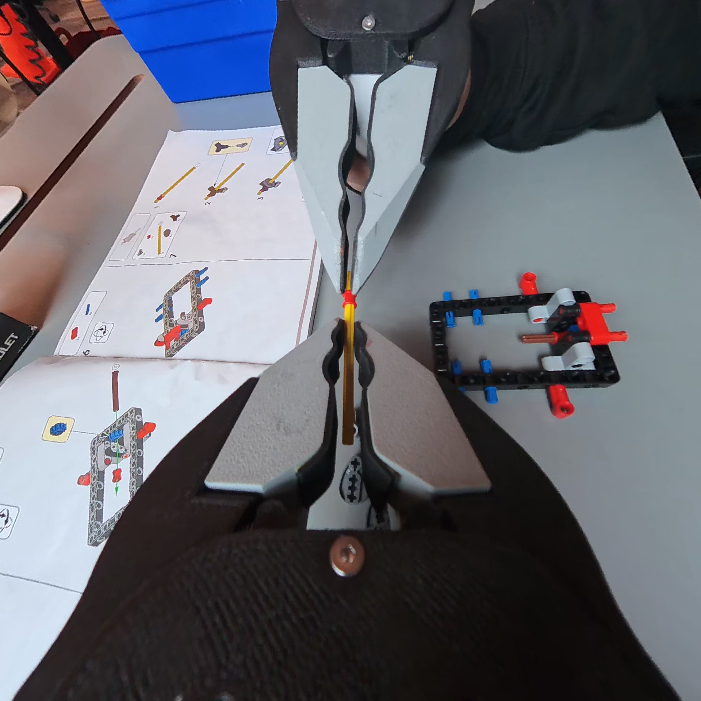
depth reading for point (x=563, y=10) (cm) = 18.7
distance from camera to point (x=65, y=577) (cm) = 15.1
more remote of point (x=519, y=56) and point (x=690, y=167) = point (x=690, y=167)
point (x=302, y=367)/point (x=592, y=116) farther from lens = point (x=592, y=116)
